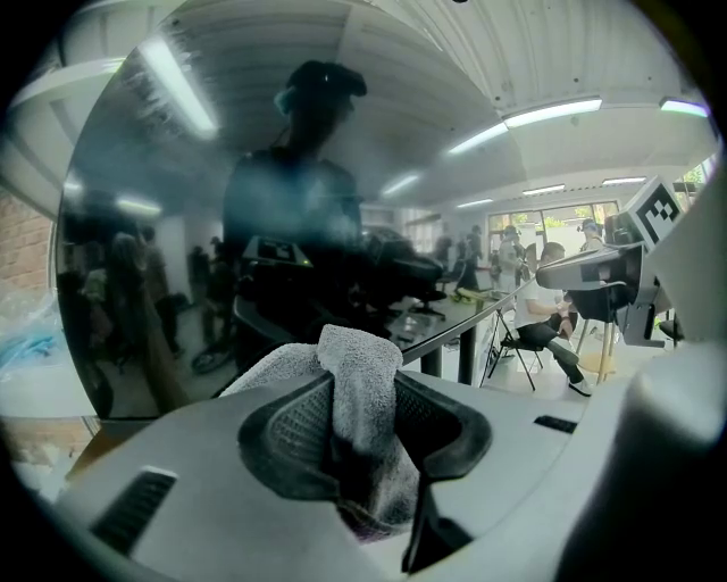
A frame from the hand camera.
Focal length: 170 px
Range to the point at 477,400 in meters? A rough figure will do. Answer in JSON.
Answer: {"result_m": 0.06}
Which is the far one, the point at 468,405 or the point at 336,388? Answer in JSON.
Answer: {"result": "point at 336,388"}
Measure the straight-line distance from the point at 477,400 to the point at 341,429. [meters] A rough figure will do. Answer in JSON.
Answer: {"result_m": 0.08}
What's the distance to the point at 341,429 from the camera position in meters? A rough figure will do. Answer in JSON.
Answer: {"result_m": 0.09}
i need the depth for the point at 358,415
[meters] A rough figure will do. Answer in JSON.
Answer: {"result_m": 0.09}
